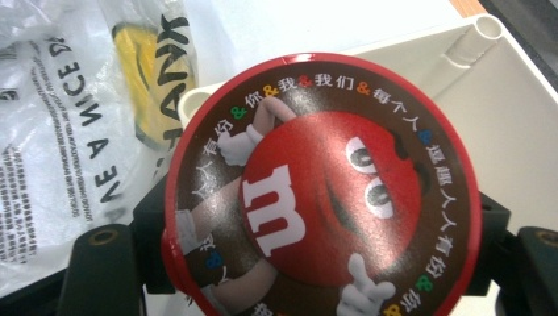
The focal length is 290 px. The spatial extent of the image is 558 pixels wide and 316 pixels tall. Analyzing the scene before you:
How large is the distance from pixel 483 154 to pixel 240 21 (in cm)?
21.8

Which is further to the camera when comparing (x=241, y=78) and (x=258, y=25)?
(x=258, y=25)

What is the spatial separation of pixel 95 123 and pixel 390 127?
0.21 metres

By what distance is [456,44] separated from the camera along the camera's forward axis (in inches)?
7.01

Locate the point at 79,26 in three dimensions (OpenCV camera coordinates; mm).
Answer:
(-159, -104, 227)

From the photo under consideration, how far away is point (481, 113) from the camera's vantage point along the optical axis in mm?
191

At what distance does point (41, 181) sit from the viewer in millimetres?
186

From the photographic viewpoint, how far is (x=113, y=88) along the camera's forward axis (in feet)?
0.69

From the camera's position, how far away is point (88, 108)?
0.21 metres

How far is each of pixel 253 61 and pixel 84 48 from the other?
130 millimetres

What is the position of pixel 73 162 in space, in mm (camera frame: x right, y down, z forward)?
(-139, 3, 192)

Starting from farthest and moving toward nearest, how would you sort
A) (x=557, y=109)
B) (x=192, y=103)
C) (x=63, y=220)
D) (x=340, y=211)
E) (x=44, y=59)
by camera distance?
1. (x=44, y=59)
2. (x=63, y=220)
3. (x=557, y=109)
4. (x=192, y=103)
5. (x=340, y=211)

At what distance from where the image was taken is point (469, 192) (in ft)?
0.17

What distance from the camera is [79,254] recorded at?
5.3cm

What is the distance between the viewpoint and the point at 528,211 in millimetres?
181

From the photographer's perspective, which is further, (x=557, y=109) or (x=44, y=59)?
(x=44, y=59)

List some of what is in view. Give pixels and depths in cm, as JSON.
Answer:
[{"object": "container", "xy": [323, 231], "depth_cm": 4.9}]

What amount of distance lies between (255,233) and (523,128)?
19.6 cm
